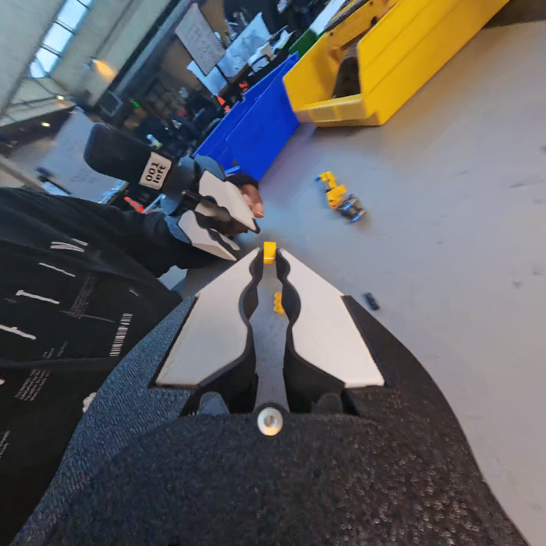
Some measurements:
Question: Please tell me the depth of the spot at pixel (300, 399) as seen from the camera. I need it in inches. Number only.
Answer: 7.0

Question: Say the depth of the spot at pixel (531, 432). I need it in inches. Number only.
Answer: 4.1

Question: Compute the depth of the spot at pixel (59, 252) in camera coordinates. I need it in inches. Number only.
Answer: 11.3

Question: If I'm looking through this camera, how far away is the spot at pixel (493, 254)? I need it in inches. Number only.
Answer: 6.0

Question: Where along the depth axis is the spot at pixel (276, 139), counting from the camera? I need it in inches. Number only.
Answer: 19.7

Question: Camera distance of the spot at pixel (12, 155)? I need it in inches. Number only.
Answer: 154.4

Question: Roughly how far is the spot at pixel (531, 432) from the spot at pixel (300, 399) in the actual scene? I need it in inches. Number only.
Answer: 4.9

Question: Please tell me the depth of the spot at pixel (340, 136) as seen from the camera. I need it in inches. Number only.
Answer: 15.0

